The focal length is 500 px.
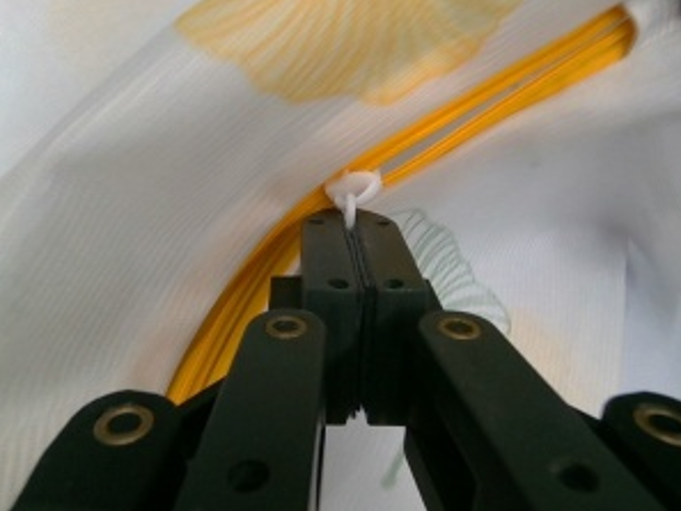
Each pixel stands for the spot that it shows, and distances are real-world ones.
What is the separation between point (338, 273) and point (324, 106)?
0.037 meters

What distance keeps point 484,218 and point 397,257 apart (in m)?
0.067

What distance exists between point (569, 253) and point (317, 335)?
11.2 cm

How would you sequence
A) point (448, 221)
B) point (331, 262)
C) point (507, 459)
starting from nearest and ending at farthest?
point (507, 459) → point (331, 262) → point (448, 221)

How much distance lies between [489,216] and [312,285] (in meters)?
0.084

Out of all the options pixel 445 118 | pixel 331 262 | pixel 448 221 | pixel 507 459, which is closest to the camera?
pixel 507 459

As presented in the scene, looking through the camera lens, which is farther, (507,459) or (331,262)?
(331,262)

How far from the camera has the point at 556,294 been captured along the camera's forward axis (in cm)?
14.6

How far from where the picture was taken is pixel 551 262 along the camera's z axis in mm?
149

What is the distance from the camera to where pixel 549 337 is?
144mm

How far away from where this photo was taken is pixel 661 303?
0.538ft

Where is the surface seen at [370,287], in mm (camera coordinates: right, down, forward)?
(4, 5, 76)

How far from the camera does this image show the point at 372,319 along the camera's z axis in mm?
76

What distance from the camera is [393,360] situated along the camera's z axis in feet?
0.253

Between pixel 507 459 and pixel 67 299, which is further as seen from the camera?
pixel 67 299

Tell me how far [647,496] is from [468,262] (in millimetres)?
96

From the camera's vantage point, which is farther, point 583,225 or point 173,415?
point 583,225

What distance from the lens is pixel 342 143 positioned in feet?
0.335

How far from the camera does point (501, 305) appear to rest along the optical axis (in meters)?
0.139

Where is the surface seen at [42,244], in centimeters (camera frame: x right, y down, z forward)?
(-5.6, -0.2, 8.9)

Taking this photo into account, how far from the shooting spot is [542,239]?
150 mm

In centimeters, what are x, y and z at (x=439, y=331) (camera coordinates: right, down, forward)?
(1.3, 1.0, 6.8)

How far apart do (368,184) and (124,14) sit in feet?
0.281
